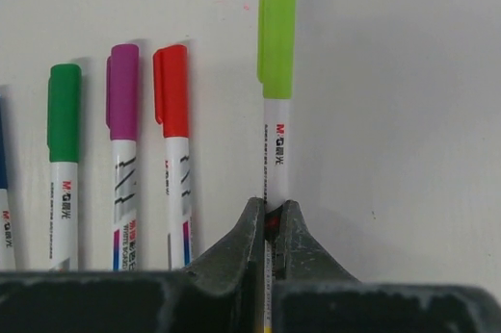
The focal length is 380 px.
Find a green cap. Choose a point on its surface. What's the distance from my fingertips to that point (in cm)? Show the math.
Where the fingertips would meet: at (296, 210), depth ≈ 14.9 cm
Green cap: at (65, 83), depth ≈ 15.8 cm
Forward = object depth − fingertip depth = 15.8 − 14.9 = 0.9 cm
Right of the fingertips ≈ -9.8 cm
Down from the fingertips ≈ -5.3 cm
Straight-line distance = √(forward² + right² + down²) = √(0.9² + (-9.8)² + (-5.3)²) = 11.2 cm
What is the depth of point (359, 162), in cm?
17.4
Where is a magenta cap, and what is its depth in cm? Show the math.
Pixel: (122, 64)
Edges: (122, 44), (122, 139)
Apparent size = 139 − 44 = 95 px
True size ≈ 4.1 cm
Distance = focal length × true size / apparent size = 380 × 4.1 / 95 = 16.4 cm
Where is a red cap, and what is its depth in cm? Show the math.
Pixel: (170, 60)
Edges: (170, 46), (171, 136)
Apparent size = √((171 − 170)² + (136 − 46)²) = 90 px
True size ≈ 3.9 cm
Distance = focal length × true size / apparent size = 380 × 3.9 / 90 = 16.5 cm
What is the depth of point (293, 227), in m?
0.11
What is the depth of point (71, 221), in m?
0.16
